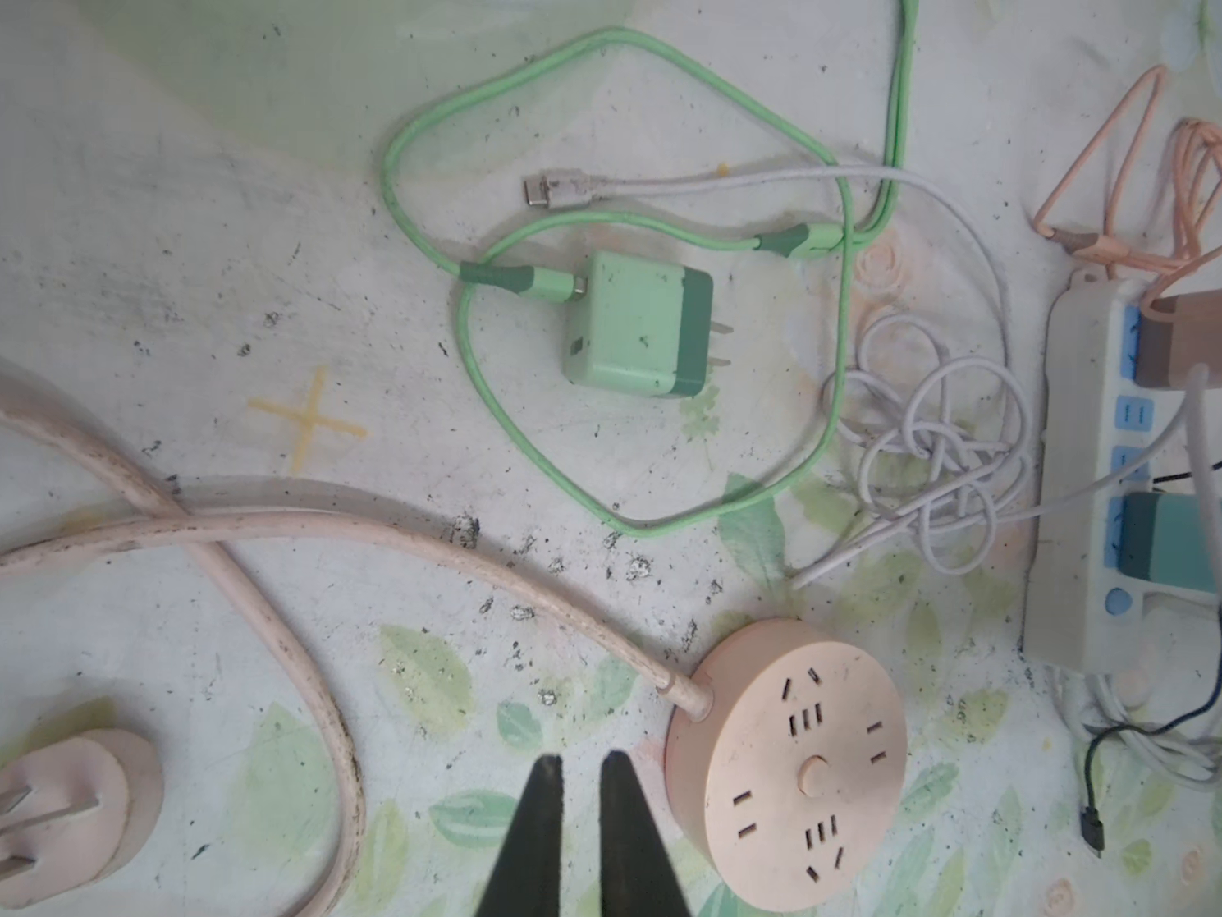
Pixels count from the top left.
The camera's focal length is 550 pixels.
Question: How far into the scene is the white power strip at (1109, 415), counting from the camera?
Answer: 27.6 cm.

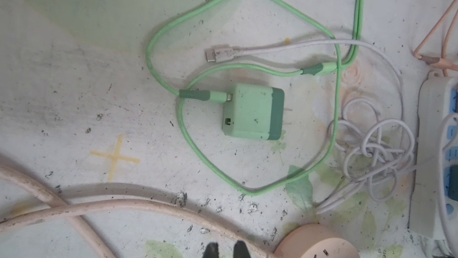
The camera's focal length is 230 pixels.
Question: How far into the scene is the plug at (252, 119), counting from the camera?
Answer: 18.0 cm.

